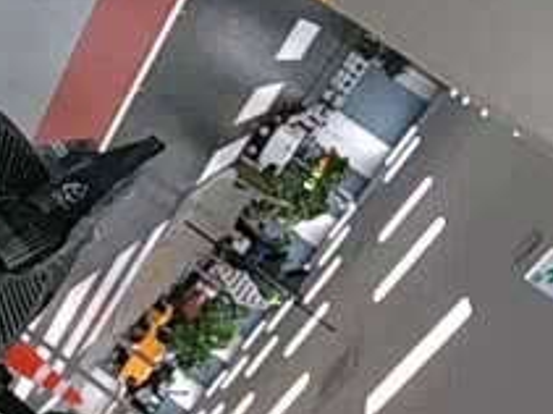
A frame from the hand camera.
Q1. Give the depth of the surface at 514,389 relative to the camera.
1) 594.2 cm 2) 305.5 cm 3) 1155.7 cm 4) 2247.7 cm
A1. 2

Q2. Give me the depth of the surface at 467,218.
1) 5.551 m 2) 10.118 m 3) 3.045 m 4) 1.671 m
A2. 1

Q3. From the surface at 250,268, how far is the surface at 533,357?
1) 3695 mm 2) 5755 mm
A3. 2

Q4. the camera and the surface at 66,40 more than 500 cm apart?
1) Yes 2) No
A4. 2

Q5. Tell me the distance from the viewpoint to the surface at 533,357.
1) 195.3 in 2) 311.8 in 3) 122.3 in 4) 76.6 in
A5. 3

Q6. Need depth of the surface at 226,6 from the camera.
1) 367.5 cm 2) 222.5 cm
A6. 1

